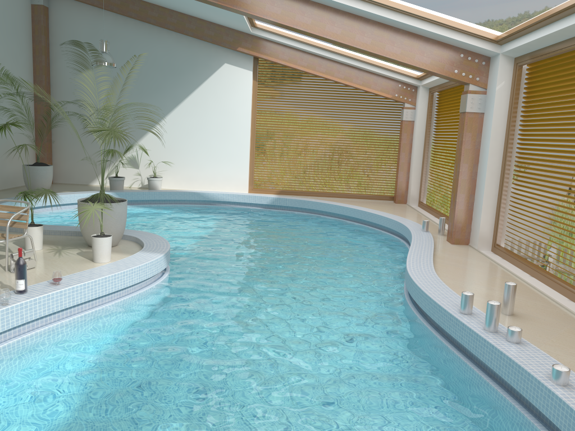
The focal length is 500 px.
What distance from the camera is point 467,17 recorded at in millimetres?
16779

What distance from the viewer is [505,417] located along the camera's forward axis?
3.64m

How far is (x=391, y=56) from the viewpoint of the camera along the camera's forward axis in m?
7.93

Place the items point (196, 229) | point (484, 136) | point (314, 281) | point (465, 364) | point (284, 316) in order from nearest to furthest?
point (465, 364) → point (284, 316) → point (314, 281) → point (484, 136) → point (196, 229)

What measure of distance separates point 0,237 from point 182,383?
3.23 m

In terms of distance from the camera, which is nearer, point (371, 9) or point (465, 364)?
point (465, 364)

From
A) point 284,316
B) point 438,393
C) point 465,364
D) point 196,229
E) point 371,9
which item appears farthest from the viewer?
point 196,229

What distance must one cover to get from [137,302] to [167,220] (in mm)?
5124

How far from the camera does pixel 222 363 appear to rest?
4.23 metres

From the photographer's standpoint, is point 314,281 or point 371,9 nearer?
point 314,281

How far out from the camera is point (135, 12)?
12.7 meters

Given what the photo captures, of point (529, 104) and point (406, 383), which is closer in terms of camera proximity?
point (406, 383)

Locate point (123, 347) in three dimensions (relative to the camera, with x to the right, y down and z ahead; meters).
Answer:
(-1.46, 1.18, 4.44)

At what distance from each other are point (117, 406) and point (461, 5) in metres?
17.3

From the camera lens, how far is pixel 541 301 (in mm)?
5557

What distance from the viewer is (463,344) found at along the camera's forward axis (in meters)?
4.55

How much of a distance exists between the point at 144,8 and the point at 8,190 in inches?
222

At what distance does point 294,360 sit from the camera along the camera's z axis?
4.37 m

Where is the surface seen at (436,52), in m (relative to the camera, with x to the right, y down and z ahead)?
(2.37, -2.59, 7.91)

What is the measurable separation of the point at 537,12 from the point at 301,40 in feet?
26.9

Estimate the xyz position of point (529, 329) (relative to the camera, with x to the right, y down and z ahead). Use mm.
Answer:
(2275, 1076, 4687)

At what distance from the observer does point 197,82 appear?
13.2 metres

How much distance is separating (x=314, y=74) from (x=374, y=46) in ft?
16.9
